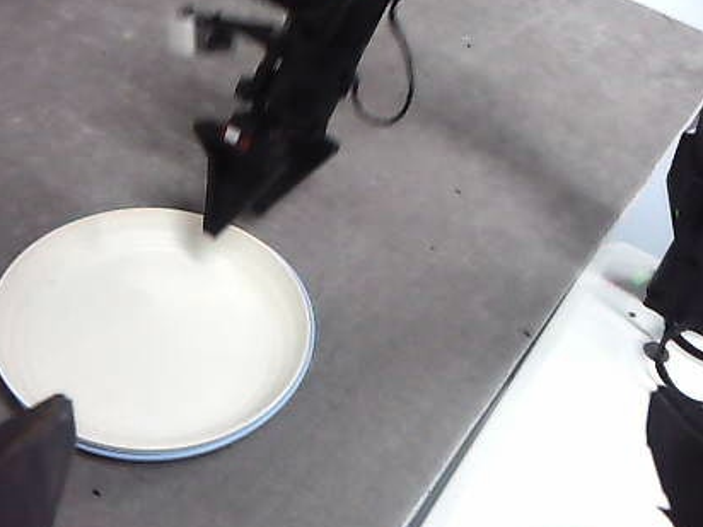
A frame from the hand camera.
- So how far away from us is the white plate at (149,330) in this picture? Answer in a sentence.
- From the viewpoint of this photo, the white plate at (149,330) is 54.3 cm away.
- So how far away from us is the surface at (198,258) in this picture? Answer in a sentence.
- From the viewpoint of this photo, the surface at (198,258) is 59.0 cm away.
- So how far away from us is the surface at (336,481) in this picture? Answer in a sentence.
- From the viewpoint of this photo, the surface at (336,481) is 49.1 cm away.
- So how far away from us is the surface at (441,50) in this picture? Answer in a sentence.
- From the viewpoint of this photo, the surface at (441,50) is 86.4 cm away.
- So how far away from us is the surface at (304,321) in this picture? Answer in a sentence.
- From the viewpoint of this photo, the surface at (304,321) is 55.5 cm away.
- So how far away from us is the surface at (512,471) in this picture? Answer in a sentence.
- From the viewpoint of this photo, the surface at (512,471) is 51.4 cm away.
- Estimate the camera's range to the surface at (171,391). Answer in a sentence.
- Seen from the camera, the surface at (171,391) lies at a depth of 51.2 cm.
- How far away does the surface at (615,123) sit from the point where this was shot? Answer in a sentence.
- Seen from the camera, the surface at (615,123) lies at a depth of 81.6 cm.
